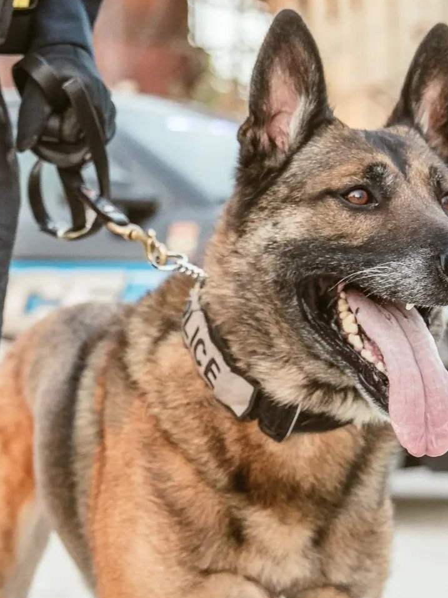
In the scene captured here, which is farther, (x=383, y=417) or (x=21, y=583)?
(x=21, y=583)

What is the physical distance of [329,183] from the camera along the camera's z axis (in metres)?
2.88

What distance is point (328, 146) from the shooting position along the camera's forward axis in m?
2.99

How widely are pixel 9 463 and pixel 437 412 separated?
1364 mm

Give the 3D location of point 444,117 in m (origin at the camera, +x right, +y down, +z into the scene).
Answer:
(0.58, -0.48, 3.33)

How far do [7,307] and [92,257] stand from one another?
1.59 feet

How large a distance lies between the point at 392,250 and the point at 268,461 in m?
0.56

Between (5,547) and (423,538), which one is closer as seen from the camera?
(5,547)

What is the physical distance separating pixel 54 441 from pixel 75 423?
0.10 m

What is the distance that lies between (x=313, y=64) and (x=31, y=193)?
99 centimetres

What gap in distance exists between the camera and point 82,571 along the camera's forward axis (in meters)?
3.14

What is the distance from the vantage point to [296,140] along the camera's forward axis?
301 centimetres

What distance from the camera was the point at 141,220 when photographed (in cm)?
562

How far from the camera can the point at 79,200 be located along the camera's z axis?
11.1 ft

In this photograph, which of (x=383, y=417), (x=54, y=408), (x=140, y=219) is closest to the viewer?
(x=383, y=417)

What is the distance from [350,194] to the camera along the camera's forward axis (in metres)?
2.88

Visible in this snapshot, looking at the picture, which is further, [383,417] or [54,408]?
[54,408]

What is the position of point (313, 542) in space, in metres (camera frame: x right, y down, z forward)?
(0.20, 0.55, 2.82)

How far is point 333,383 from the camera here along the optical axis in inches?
113

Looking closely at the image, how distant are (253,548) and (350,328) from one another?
530 mm

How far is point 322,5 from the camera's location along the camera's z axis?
28.3 metres

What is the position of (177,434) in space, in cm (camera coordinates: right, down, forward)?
(-11, 31, 285)

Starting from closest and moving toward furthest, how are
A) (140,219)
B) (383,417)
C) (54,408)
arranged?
(383,417), (54,408), (140,219)
